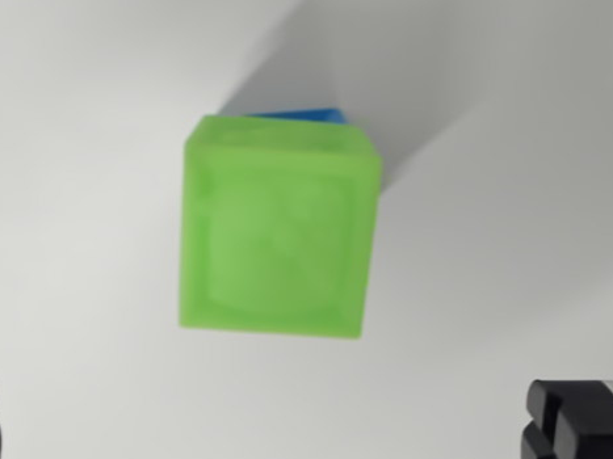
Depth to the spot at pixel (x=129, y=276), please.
29.7 cm.
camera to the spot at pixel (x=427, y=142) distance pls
28.2 cm.
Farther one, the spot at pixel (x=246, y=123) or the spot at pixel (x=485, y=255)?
The spot at pixel (x=485, y=255).
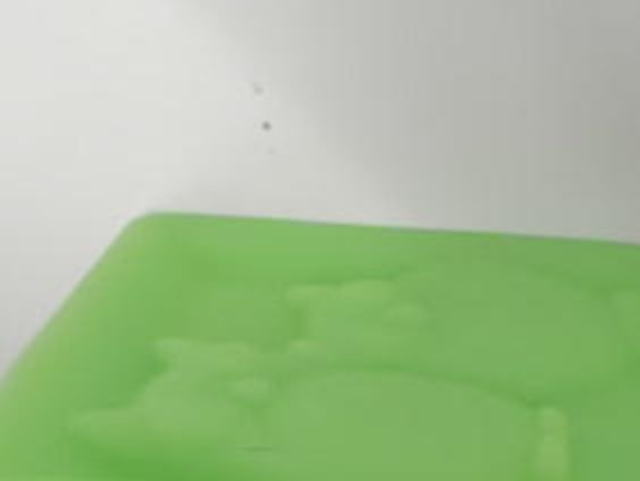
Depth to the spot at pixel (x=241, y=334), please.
9.1 cm.
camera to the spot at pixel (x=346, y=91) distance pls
10.9 cm.
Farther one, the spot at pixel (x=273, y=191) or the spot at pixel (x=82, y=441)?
The spot at pixel (x=273, y=191).
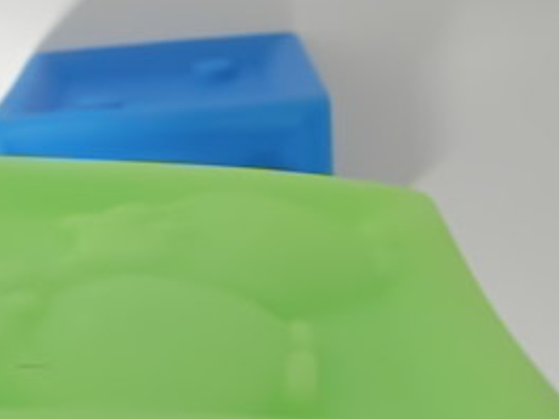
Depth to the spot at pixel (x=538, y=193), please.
22.7 cm.
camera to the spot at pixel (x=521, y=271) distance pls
23.2 cm.
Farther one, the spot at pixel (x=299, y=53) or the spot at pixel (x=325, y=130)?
The spot at pixel (x=299, y=53).
